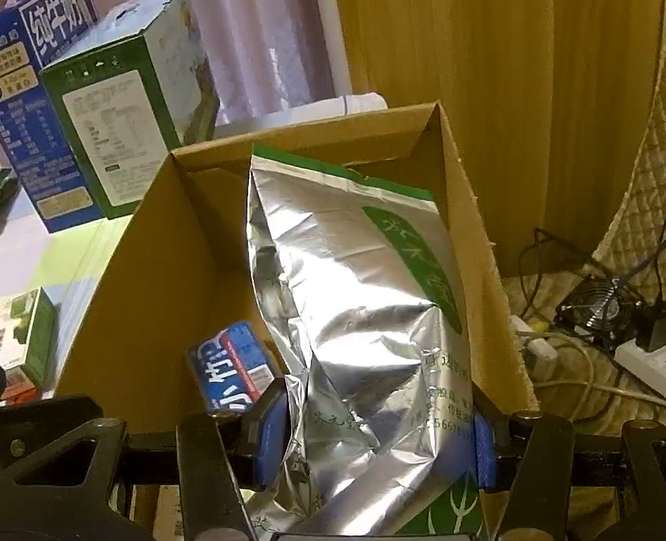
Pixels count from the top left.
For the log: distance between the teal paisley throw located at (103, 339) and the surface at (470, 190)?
I'd need a view that shows the teal paisley throw, and this one doesn't.
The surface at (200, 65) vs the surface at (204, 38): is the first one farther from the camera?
no
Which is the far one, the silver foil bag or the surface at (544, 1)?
the surface at (544, 1)
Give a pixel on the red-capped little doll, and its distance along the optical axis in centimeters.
I can't answer that: there isn't a red-capped little doll in the photo.
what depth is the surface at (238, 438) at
9.2 cm
